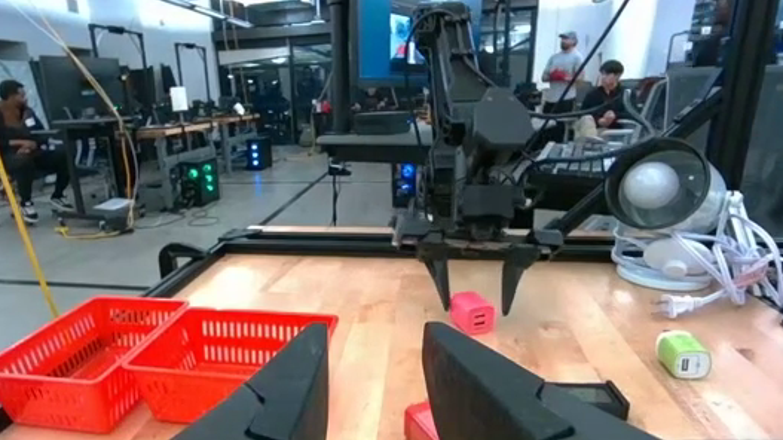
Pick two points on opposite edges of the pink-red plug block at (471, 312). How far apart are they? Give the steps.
Real span ≈ 4.6 cm
Opposite edges: (450, 312), (495, 312)
Span in the image = 495 - 450 = 45 px
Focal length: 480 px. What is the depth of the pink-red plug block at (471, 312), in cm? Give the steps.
Depth = focal length × real span / span in the image = 480 × 4.6 / 45 = 49.1 cm
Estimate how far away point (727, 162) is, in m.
0.629
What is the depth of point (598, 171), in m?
0.888
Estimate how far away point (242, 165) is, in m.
5.938
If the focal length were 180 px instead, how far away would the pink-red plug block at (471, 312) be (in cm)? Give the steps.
Depth = focal length × real span / span in the image = 180 × 4.6 / 45 = 18.4 cm
